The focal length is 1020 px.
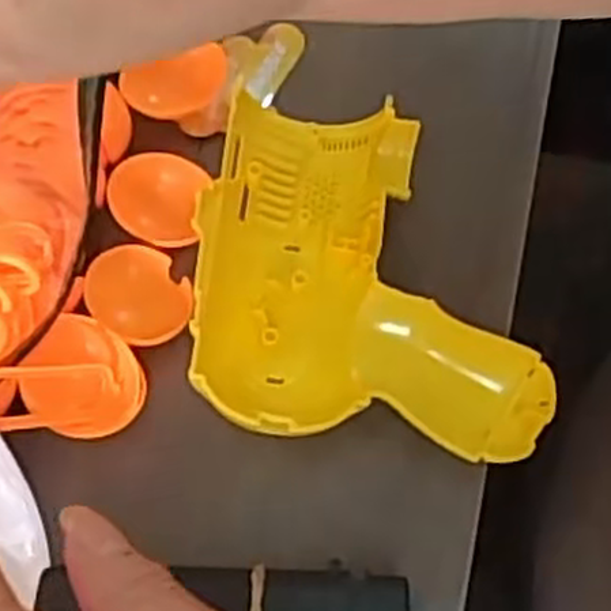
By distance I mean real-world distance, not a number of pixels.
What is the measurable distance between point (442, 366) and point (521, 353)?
0.092 feet

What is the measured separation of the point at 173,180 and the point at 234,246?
0.042 m

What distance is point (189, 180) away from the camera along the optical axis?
390 millimetres

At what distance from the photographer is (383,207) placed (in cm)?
37.0

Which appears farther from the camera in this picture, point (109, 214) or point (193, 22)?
point (109, 214)

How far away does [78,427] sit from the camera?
35.0 centimetres

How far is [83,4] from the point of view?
23.4 centimetres

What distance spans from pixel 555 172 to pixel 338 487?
0.908 feet

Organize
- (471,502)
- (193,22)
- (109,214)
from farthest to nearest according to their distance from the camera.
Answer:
(109,214) → (471,502) → (193,22)

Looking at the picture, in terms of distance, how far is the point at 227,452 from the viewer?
0.358 meters

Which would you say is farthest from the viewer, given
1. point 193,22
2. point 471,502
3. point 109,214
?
point 109,214

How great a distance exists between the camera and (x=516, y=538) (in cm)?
46.6

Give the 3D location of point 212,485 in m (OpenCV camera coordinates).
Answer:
(-0.031, 0.061, 0.358)

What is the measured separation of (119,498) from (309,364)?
0.079m

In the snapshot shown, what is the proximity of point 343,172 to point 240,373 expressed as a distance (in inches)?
3.75

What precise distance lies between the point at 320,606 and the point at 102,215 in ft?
0.534

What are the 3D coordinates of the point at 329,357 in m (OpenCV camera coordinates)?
(0.009, 0.018, 0.360)

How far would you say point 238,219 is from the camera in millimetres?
375

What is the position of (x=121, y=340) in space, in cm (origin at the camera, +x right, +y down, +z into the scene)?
(-6.3, 1.2, 35.9)

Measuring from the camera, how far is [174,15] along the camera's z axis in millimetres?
247

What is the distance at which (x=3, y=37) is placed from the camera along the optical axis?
0.232 meters
